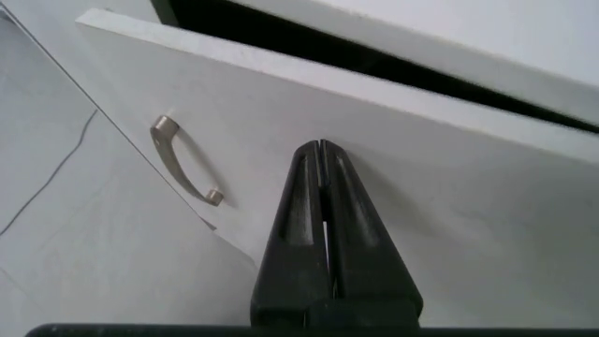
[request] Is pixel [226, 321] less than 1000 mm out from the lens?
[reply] yep
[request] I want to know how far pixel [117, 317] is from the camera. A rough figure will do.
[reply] approx. 851 mm
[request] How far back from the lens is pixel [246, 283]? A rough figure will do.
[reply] approx. 844 mm
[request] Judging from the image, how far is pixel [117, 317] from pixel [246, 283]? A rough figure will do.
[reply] approx. 378 mm
